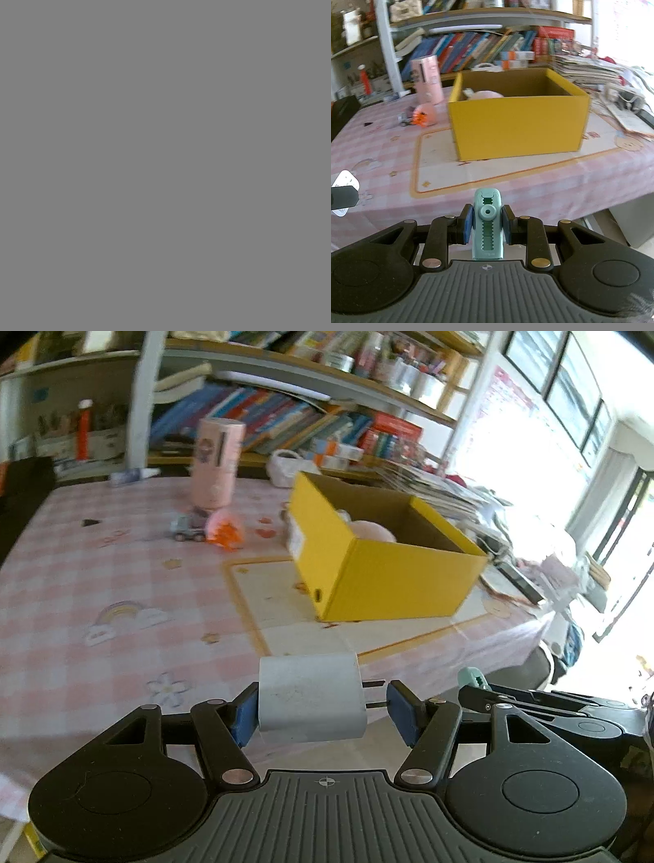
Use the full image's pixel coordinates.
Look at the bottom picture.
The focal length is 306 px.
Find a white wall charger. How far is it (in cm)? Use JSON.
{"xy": [311, 697], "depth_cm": 12.3}
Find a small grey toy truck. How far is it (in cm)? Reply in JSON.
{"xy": [188, 529], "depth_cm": 40.5}
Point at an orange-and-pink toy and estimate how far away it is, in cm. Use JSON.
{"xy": [225, 529], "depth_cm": 39.4}
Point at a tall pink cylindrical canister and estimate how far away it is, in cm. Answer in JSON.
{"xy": [217, 462], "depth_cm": 45.1}
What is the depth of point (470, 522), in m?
0.782
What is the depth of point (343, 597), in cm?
35.2
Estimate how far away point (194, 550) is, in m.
0.402
